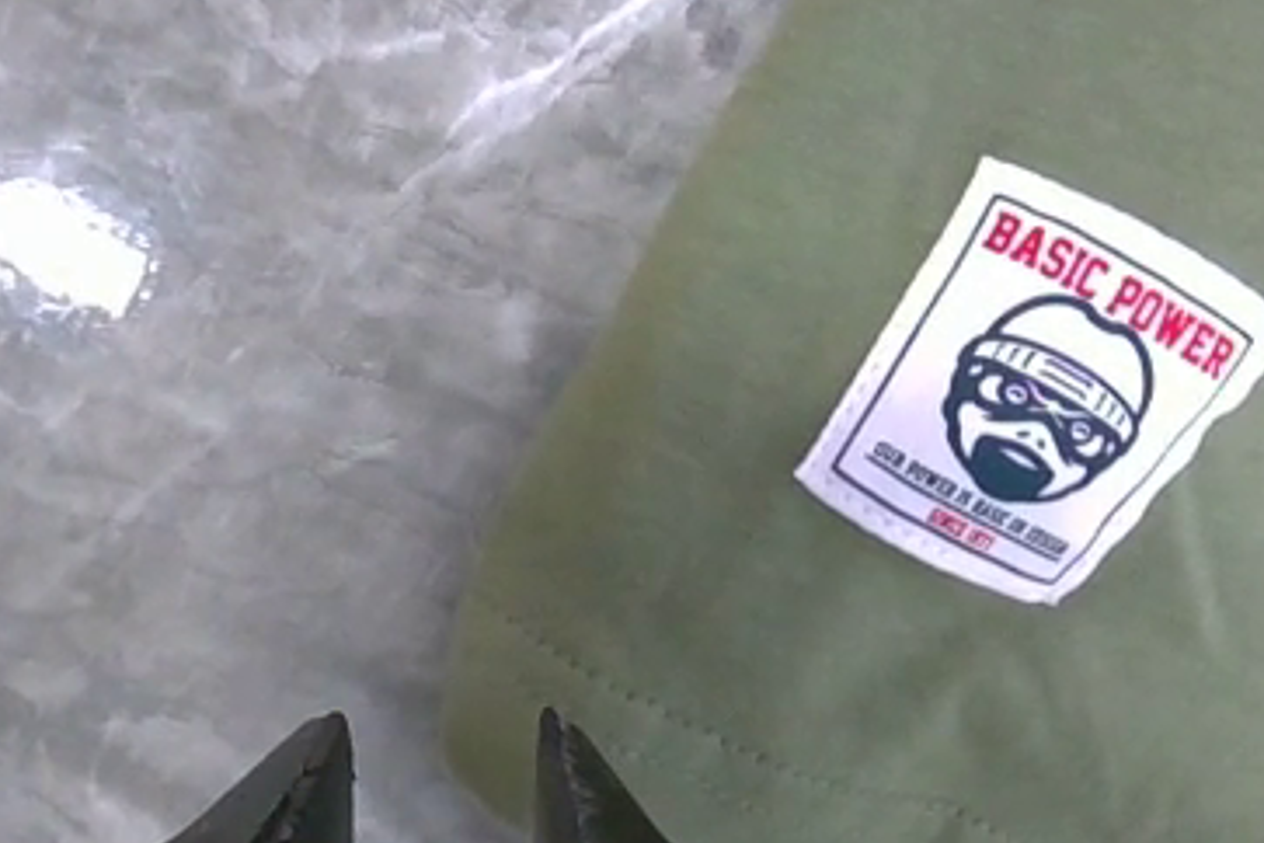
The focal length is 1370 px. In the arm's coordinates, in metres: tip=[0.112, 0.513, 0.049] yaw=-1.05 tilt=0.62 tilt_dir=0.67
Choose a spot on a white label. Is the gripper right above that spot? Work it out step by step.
White label: at (1060, 360)
Spot straight below the gripper: (474, 673)
Offset right in the image ≈ 0.069 m
Offset up in the image ≈ 0.041 m
Image right, in the arm's axes = (cos(yaw), sin(yaw)) = (cos(-1.05), sin(-1.05)) = (0.498, -0.867)
Image up, in the arm's axes = (-sin(yaw), cos(yaw)) = (0.867, 0.498)
Move = offset right × image right + offset up × image up = 0.069 × (0.498, -0.867) + 0.041 × (0.867, 0.498) = (0.070, -0.039) m
New position = tip + move = (0.112, 0.513) + (0.070, -0.039) = (0.182, 0.474) m
Distance to move = √(0.070² + (-0.039)²) = 0.080 m
Lined up (within 0.02 m)? 0.080 ≥ 0.02, so no
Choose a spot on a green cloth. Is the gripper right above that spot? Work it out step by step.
Green cloth: at (1251, 1)
Spot straight below the gripper: (474, 673)
Offset right in the image ≈ 0.087 m
Offset up in the image ≈ 0.081 m
Image right, in the arm's axes = (cos(yaw), sin(yaw)) = (cos(-1.05), sin(-1.05)) = (0.498, -0.867)
Image up, in the arm's axes = (-sin(yaw), cos(yaw)) = (0.867, 0.498)
Move = offset right × image right + offset up × image up = 0.087 × (0.498, -0.867) + 0.081 × (0.867, 0.498) = (0.114, -0.035) m
New position = tip + move = (0.112, 0.513) + (0.114, -0.035) = (0.226, 0.478) m
Distance to move = √(0.114² + (-0.035)²) = 0.119 m
Lined up (within 0.02 m)? 0.119 ≥ 0.02, so no
